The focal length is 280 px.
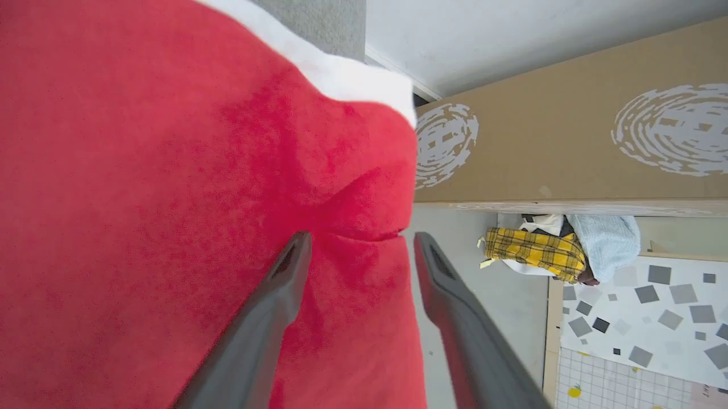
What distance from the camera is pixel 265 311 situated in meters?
0.07

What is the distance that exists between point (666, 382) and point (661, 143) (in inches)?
47.73

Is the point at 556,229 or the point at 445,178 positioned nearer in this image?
the point at 445,178

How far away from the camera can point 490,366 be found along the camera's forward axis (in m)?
0.06

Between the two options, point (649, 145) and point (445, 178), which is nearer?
point (649, 145)

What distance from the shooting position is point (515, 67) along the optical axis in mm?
571

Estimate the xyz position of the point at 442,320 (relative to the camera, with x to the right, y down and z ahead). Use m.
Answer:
(0.023, 0.028, 0.081)

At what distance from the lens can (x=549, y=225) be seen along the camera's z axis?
82.1cm

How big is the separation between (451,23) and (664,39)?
31.0cm

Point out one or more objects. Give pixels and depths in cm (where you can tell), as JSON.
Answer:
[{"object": "long brown cardboard box", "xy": [569, 124], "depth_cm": 44.4}, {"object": "garment", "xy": [171, 170]}]

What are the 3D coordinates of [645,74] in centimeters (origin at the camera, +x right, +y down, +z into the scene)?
(40.7, -21.6, 37.7)

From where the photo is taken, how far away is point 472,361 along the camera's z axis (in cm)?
6.3

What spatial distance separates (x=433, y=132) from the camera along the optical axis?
2.200ft

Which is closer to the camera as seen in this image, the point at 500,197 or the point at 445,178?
the point at 500,197

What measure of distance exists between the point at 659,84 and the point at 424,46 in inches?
14.69

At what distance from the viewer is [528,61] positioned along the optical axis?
54.9 cm

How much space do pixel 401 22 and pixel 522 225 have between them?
2.345ft

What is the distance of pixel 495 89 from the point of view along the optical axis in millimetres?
567
